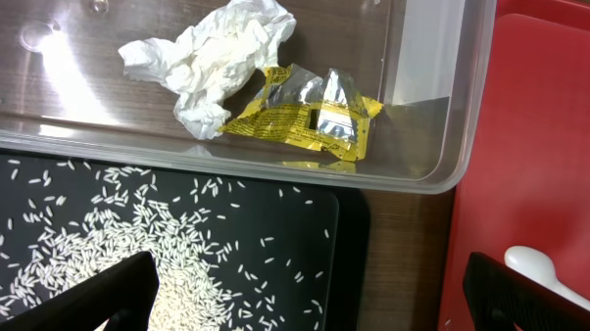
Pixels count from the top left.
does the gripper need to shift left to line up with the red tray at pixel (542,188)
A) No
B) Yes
A
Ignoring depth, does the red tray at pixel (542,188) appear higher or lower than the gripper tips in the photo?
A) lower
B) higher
B
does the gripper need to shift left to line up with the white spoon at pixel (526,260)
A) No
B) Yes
A
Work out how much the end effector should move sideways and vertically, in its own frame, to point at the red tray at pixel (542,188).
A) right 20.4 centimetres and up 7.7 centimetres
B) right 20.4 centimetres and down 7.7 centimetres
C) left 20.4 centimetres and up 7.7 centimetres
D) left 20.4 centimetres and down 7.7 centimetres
B
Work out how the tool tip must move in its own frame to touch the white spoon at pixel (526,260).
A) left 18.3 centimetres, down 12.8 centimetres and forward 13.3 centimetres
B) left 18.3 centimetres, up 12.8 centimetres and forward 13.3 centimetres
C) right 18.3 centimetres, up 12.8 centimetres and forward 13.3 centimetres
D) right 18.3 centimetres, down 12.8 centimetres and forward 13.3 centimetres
D
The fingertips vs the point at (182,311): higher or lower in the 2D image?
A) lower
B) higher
B
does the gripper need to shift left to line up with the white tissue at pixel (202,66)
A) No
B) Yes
B
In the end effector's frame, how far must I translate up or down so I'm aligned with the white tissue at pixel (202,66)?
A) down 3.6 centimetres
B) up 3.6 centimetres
B
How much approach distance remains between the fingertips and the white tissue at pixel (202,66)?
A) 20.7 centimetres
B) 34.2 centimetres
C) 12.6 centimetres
C
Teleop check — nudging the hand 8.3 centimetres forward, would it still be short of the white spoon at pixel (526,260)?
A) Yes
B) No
A
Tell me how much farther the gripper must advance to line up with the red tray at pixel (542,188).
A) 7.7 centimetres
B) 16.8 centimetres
B
